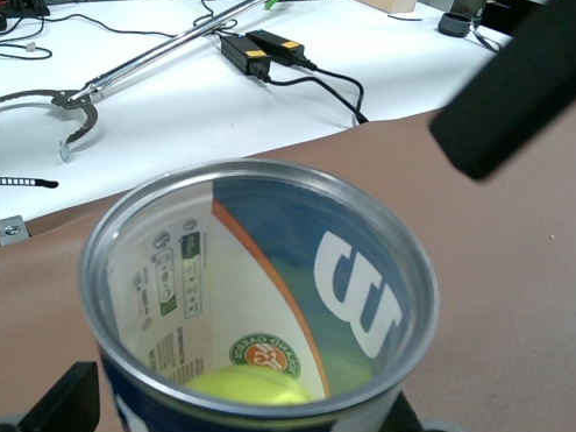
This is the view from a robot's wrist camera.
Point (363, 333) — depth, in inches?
5.7
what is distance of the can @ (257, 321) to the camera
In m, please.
0.170
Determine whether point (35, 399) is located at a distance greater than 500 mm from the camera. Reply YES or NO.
NO
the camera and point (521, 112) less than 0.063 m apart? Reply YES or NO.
NO
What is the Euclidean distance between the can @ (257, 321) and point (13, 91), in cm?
58.8
